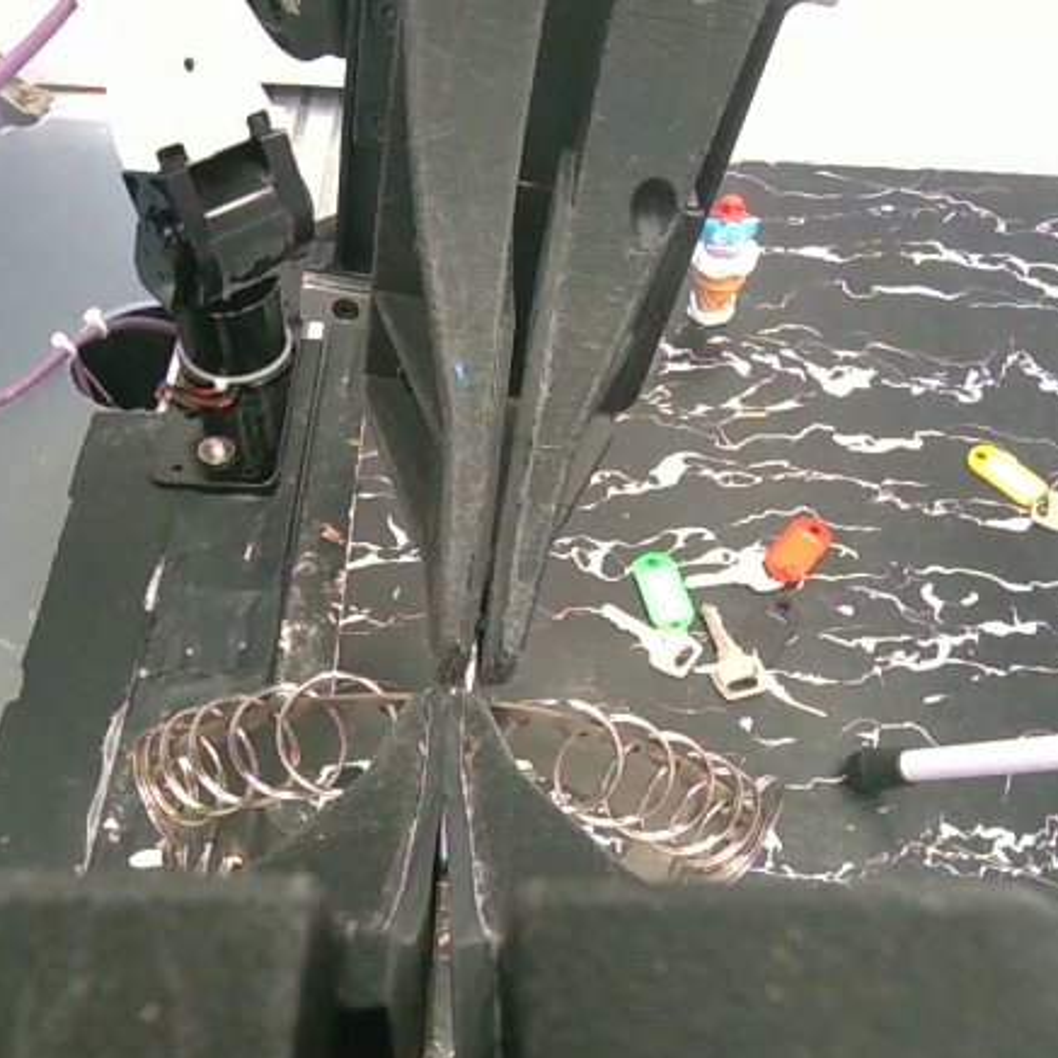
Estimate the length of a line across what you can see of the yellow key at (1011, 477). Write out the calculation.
Physical size ≈ 4.5 cm
Edge pixels: (972, 448), (1038, 497)
Apparent size = √((1038 − 972)² + (497 − 448)²) = 82 px
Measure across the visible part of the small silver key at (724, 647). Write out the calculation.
Physical size ≈ 5.1 cm
Edge pixels: (704, 605), (749, 696)
Apparent size = √((749 − 704)² + (696 − 605)²) = 102 px
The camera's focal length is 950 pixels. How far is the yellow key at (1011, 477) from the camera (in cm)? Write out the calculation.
Depth = focal length × physical size ÷ apparent size = 950 × 4.5 ÷ 82 = 52.1 cm
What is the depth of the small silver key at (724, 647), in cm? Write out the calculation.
Depth = focal length × physical size ÷ apparent size = 950 × 5.1 ÷ 102 = 47.5 cm
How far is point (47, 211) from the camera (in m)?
0.66
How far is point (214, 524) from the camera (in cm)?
50.8
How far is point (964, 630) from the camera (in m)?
0.48
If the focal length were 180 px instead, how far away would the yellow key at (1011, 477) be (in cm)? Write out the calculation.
Depth = focal length × physical size ÷ apparent size = 180 × 4.5 ÷ 82 = 9.9 cm
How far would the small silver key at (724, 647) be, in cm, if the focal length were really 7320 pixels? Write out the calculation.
Depth = focal length × physical size ÷ apparent size = 7320 × 5.1 ÷ 102 = 366.0 cm
